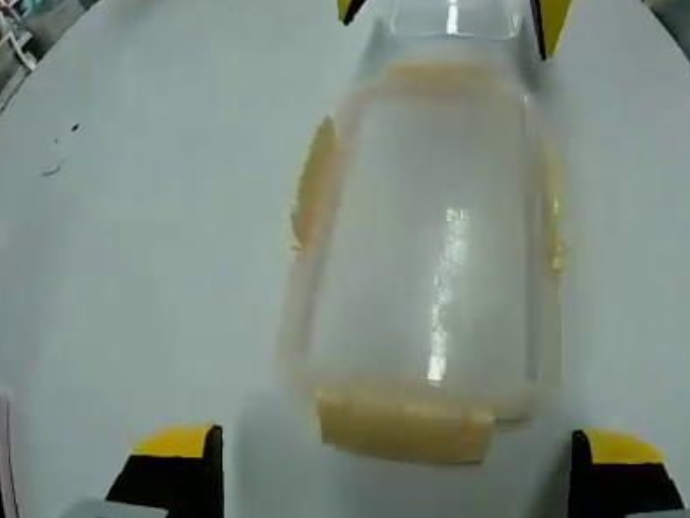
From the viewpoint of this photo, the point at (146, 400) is 16 cm away.
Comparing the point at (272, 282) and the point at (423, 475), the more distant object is the point at (272, 282).
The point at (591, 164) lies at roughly 16 cm from the camera.
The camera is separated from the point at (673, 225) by 13 cm.
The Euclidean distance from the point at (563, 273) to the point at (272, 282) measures 13 cm.
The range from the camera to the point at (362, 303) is 15 cm.
